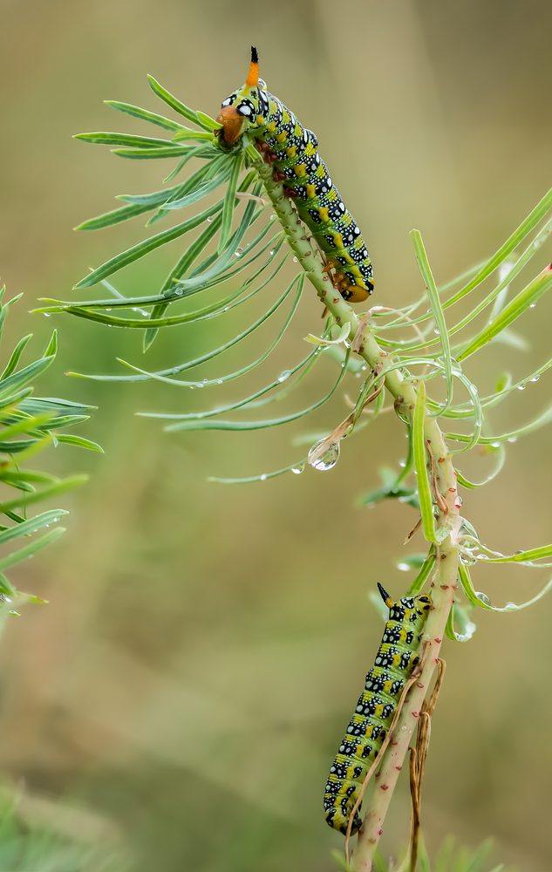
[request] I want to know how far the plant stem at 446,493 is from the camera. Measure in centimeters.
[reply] It's about 16.0 centimeters away.
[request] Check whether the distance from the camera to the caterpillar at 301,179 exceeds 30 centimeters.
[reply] No.
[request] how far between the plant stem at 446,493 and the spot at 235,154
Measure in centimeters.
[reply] They're about 7.9 centimeters apart.
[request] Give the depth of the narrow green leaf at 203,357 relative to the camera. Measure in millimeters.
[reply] 161 millimeters, roughly.
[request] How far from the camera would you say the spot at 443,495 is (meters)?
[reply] That's 0.161 meters.
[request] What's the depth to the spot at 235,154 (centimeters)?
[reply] I'd say 15.8 centimeters.
